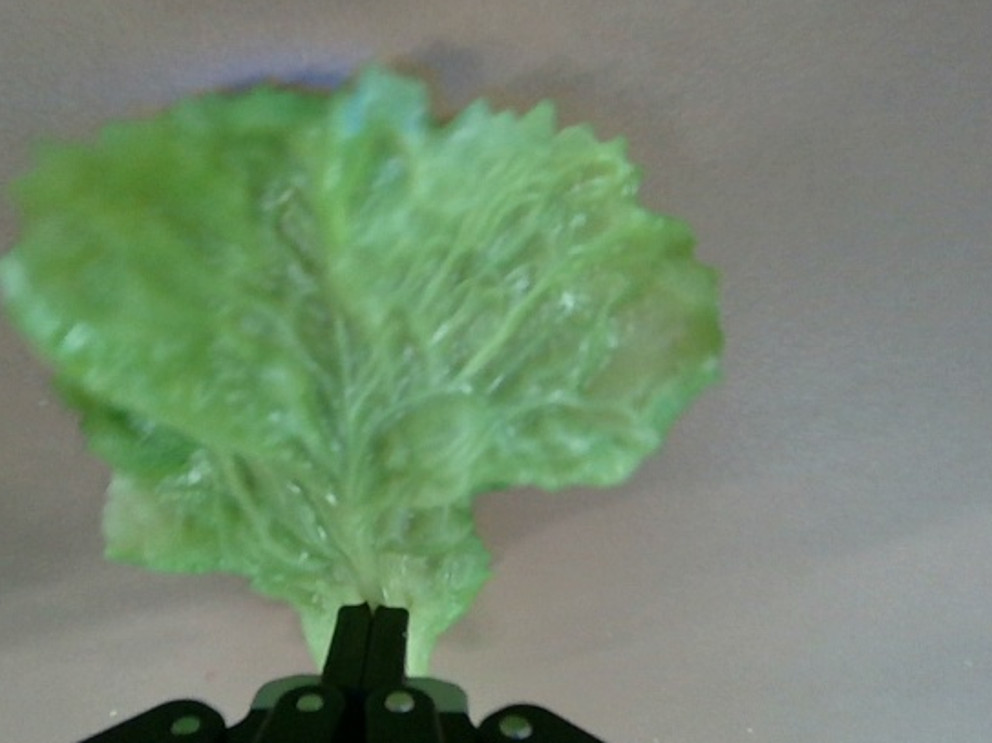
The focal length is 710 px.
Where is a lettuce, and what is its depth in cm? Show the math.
Position in the image: (327, 316)
Endpoints: (107, 461), (679, 222)
Size in the image = √((679 - 107)² + (461 - 222)²) = 620 px
True size ≈ 12.0 cm
Distance from the camera = focal length × true size / size in the image = 710 × 12.0 / 620 = 13.7 cm
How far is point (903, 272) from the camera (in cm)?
14.2
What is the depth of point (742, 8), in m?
0.11
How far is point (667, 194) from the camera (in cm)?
12.5
